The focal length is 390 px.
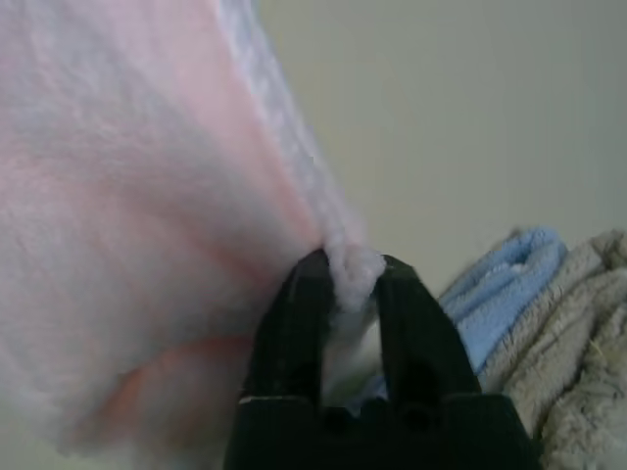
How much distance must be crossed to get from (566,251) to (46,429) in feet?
0.720

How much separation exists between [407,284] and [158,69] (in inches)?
3.81

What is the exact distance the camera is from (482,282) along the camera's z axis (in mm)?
181

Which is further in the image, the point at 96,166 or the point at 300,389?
the point at 96,166

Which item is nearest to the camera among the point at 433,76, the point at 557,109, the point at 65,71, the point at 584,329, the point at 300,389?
the point at 300,389

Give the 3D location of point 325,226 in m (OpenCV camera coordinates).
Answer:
(0.005, -0.003, 0.134)

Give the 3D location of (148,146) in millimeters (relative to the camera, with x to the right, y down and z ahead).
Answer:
(-46, -25, 109)

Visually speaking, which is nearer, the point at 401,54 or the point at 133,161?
the point at 133,161

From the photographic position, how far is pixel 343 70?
6.47 inches

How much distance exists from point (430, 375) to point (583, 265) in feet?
0.449

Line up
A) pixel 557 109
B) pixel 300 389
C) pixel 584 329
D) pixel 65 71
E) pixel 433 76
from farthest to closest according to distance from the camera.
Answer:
pixel 557 109, pixel 433 76, pixel 584 329, pixel 65 71, pixel 300 389

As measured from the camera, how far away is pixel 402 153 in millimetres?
183

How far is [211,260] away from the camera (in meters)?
0.117

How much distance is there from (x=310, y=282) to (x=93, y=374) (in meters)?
0.061

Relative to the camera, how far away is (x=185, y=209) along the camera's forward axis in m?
0.113

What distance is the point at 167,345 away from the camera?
11.0 cm

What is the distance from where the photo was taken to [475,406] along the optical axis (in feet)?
0.216

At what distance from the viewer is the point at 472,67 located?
221 mm

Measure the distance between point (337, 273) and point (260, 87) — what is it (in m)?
0.068

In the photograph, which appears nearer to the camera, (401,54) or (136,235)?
(136,235)

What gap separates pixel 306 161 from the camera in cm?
13.5

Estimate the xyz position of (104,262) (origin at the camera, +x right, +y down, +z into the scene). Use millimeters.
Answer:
(-55, 7, 102)

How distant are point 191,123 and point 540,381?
13.9cm
